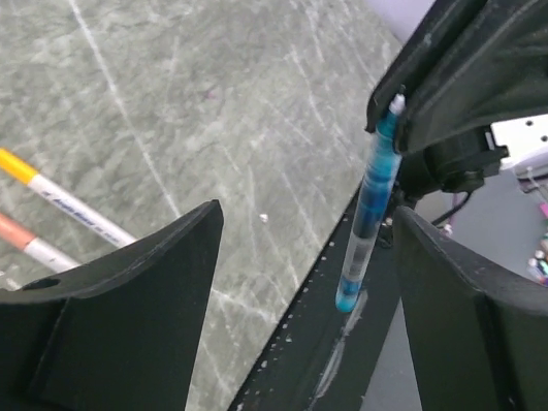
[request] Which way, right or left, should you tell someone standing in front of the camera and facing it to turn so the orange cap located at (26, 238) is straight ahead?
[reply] right
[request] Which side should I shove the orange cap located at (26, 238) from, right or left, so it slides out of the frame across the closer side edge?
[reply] right
